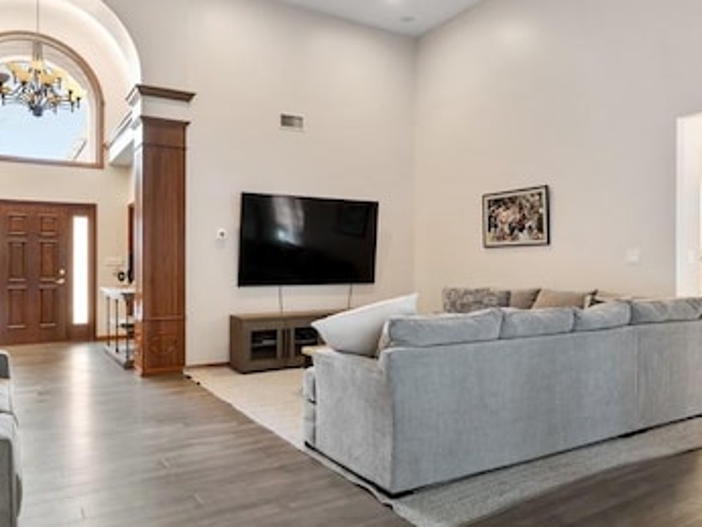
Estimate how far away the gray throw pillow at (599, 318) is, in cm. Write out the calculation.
Edge pixels: (574, 318), (631, 312)
Physical size ≈ 36.2 cm
Size in pixels = √((631 - 574)² + (318 - 312)²) = 57 px
Focal length ≈ 570 px
Depth = focal length × physical size / size in pixels = 570 × 36.2 / 57 = 362.0 cm
